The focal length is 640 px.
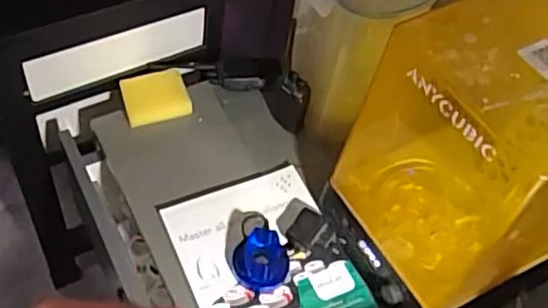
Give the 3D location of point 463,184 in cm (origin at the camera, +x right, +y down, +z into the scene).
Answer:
(23.9, 3.8, 87.5)

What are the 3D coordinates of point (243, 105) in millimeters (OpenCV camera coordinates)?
(-51, -79, 1039)

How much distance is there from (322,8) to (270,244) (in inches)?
12.02

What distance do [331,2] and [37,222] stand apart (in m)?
0.68

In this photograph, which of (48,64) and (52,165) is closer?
(48,64)

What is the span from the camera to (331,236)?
87.1 centimetres

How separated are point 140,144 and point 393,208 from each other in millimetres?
400

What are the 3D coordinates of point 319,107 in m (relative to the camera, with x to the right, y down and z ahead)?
(0.065, -0.070, 0.971)

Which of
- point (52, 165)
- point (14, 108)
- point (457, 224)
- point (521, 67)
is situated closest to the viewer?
point (521, 67)

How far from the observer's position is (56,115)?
0.99 metres

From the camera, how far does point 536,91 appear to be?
24.00 inches

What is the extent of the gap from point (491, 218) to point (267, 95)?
372 mm

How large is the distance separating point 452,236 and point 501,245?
7.50 inches

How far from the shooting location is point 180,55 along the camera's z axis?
1030 millimetres

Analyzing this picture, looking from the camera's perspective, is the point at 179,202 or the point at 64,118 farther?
the point at 64,118

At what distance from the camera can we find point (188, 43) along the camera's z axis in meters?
1.01

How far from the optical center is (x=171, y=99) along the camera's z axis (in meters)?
0.99

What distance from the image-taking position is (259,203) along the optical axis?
0.91 m

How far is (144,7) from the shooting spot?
0.87 m

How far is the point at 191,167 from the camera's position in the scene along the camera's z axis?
1.02 meters

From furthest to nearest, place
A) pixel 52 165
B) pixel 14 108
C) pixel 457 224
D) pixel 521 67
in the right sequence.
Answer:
pixel 52 165
pixel 14 108
pixel 457 224
pixel 521 67

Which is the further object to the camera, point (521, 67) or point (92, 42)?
point (92, 42)
